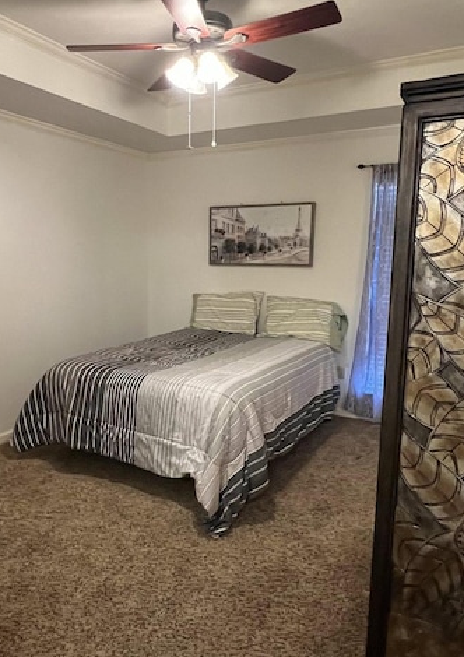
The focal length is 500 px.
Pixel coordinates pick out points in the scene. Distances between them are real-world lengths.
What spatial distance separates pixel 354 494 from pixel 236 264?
2350mm

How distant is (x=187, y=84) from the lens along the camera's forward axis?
261 centimetres

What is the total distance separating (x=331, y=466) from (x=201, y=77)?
2.46 m

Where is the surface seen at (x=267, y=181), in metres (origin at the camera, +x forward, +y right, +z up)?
(4.38, 0.29, 1.29)

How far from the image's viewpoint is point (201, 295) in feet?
15.1

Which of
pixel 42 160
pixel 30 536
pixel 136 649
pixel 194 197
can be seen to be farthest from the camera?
pixel 194 197

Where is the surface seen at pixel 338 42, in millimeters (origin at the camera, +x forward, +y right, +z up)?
(3024, 621, 1703)

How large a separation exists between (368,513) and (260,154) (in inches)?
120

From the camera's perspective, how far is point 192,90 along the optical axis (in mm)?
2694

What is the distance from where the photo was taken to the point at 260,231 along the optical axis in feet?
14.5

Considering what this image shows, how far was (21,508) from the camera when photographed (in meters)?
2.64

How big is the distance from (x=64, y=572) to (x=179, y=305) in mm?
3071

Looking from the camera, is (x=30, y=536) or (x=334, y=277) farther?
(x=334, y=277)

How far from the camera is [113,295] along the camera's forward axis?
4.54 metres

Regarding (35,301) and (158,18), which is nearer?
(158,18)

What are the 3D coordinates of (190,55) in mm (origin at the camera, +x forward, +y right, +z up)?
(2464, -217, 1357)

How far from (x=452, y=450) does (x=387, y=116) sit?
3.11m

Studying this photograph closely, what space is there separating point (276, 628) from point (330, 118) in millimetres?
3235

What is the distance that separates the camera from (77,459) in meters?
3.31

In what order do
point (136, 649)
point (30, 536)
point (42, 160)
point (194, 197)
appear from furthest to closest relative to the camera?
point (194, 197) → point (42, 160) → point (30, 536) → point (136, 649)

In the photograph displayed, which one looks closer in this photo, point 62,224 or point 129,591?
point 129,591

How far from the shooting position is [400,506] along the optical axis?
127 cm

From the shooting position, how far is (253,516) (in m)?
2.66
